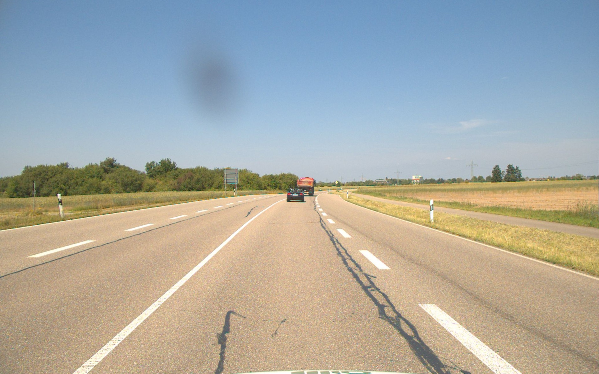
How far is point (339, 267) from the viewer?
9.86m

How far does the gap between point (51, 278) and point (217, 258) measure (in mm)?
3351

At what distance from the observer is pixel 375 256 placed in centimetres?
1135

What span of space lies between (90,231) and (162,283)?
976 centimetres

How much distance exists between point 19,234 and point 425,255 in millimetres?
11923

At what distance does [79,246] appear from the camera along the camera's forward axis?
12460mm

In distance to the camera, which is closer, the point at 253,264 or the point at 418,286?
the point at 418,286

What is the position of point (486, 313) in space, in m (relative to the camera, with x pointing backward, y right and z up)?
(-6.28, 2.27, -1.54)

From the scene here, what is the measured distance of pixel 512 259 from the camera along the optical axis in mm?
11236

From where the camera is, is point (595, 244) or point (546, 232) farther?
point (546, 232)

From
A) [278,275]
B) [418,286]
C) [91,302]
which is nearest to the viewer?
[91,302]

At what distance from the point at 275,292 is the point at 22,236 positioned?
34.6 ft

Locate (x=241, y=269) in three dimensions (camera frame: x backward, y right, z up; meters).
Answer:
(-9.47, -1.18, -1.53)

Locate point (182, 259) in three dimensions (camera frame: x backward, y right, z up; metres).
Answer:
(-10.53, -2.55, -1.50)

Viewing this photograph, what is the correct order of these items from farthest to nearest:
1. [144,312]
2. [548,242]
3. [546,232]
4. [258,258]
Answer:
[546,232] > [548,242] > [258,258] > [144,312]

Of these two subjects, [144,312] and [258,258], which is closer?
[144,312]

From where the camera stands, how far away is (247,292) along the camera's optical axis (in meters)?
7.33

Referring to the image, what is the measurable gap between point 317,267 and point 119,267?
368 cm

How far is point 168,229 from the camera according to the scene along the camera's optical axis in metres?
17.3

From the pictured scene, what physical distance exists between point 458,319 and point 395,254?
596cm

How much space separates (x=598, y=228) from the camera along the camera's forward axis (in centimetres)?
1906

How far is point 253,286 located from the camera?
7794mm

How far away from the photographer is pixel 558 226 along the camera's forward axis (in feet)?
67.2
